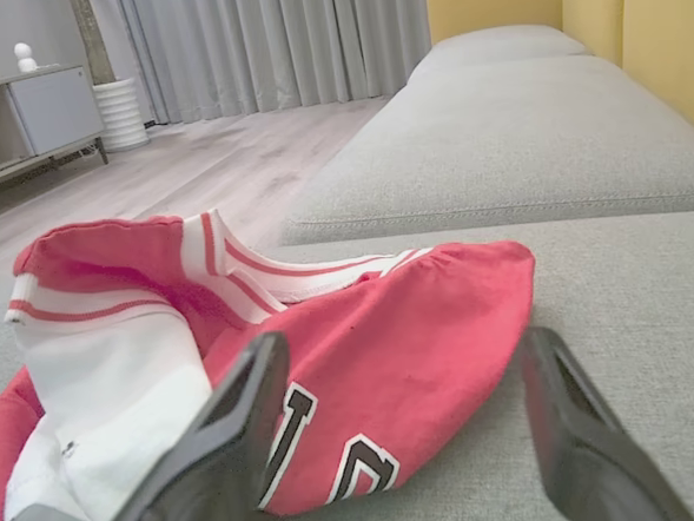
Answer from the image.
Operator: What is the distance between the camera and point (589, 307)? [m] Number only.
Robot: 0.31
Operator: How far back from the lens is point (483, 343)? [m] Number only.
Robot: 0.25
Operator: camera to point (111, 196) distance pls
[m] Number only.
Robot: 2.49
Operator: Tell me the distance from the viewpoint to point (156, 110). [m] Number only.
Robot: 4.19
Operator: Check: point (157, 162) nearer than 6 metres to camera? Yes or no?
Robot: yes
